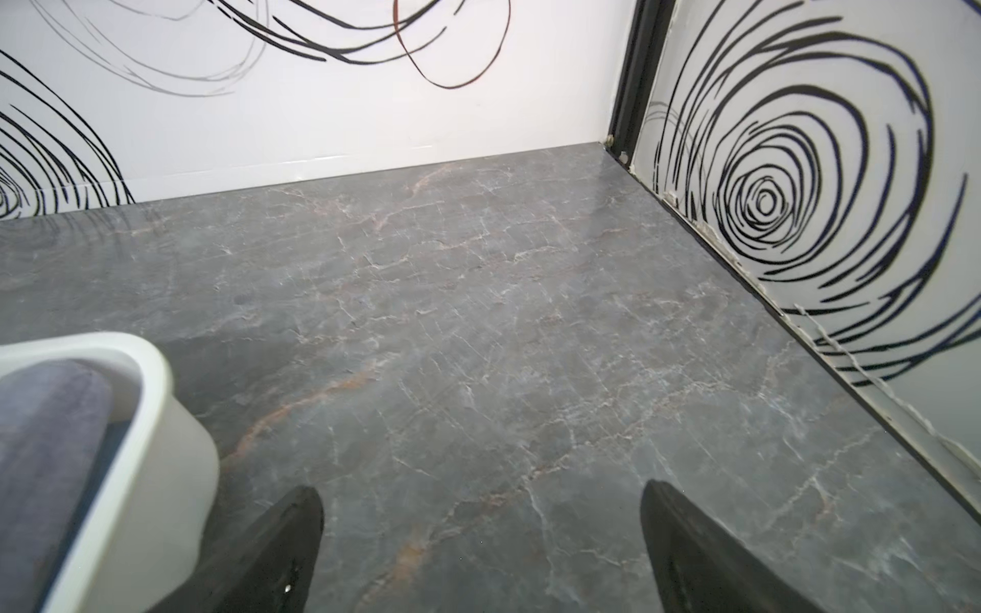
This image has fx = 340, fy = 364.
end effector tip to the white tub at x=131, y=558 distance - 4.7 inches.
